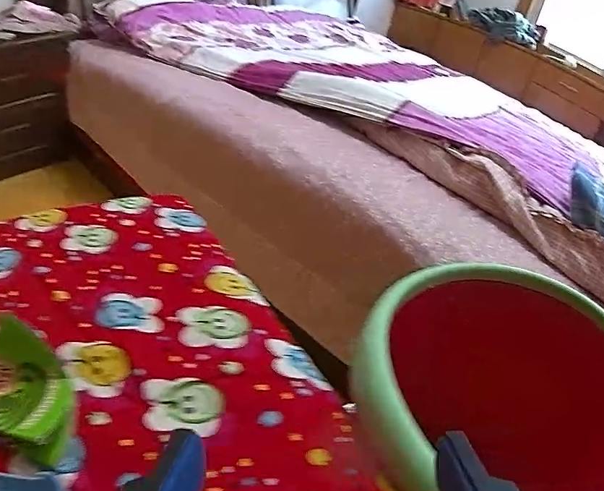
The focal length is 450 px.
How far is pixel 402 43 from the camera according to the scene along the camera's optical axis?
3083 millimetres

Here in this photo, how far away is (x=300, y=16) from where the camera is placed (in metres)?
1.960

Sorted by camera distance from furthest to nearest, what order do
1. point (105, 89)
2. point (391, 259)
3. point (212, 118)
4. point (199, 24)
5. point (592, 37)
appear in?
point (592, 37) → point (199, 24) → point (105, 89) → point (212, 118) → point (391, 259)

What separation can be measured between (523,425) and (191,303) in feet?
1.040

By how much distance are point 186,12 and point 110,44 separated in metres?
0.300

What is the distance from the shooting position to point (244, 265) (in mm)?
929

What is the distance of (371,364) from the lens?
21.9 cm

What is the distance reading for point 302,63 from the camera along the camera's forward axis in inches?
50.24

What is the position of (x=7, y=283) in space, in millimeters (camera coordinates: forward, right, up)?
(244, -192, -16)

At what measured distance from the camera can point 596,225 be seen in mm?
585

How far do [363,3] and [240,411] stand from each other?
318.9cm

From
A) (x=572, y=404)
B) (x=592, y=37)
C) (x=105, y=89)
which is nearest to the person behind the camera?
(x=572, y=404)

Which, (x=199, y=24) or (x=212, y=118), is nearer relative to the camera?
(x=212, y=118)

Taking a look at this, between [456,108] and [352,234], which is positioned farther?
[456,108]

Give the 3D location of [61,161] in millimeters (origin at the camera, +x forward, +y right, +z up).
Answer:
(1536, -932, 360)

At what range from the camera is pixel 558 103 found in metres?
2.423

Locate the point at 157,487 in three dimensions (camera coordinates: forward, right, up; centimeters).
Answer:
(7.8, -3.1, -4.8)

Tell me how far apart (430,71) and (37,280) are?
1890 mm

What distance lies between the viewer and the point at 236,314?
259 mm

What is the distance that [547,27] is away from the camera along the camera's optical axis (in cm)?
271.4

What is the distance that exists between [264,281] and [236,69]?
0.604 meters

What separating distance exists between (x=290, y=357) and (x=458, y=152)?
646 millimetres
